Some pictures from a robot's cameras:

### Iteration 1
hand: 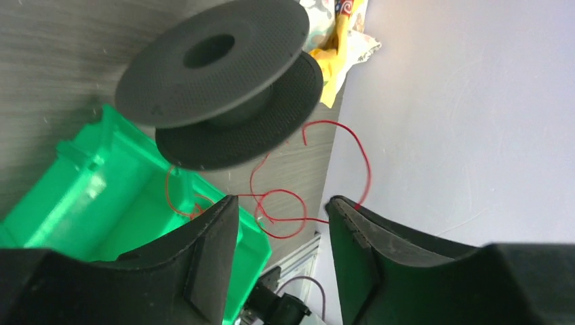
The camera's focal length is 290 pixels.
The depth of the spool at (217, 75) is 24.3 centimeters.
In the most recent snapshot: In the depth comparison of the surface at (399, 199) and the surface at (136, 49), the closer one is the surface at (136, 49).

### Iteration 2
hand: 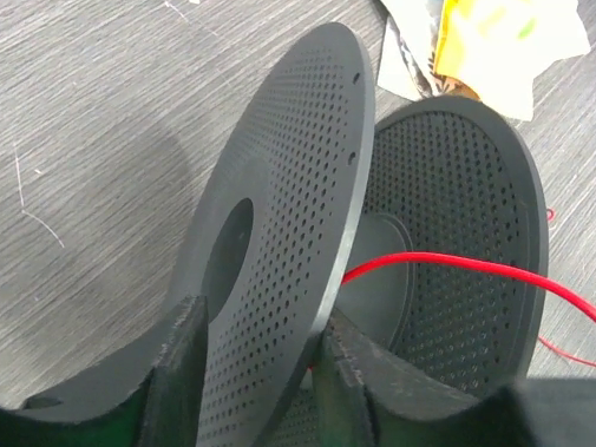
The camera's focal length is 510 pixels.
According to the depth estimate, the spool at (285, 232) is 14.2 centimeters from the camera.
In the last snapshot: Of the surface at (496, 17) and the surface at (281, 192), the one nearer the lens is the surface at (281, 192).
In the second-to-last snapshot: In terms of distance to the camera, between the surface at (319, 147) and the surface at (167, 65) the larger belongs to the surface at (319, 147).
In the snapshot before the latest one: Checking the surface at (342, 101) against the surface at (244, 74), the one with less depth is the surface at (244, 74).
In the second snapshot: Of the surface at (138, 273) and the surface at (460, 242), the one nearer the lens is the surface at (460, 242).
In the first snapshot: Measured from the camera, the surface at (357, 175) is 81.5 centimeters away.
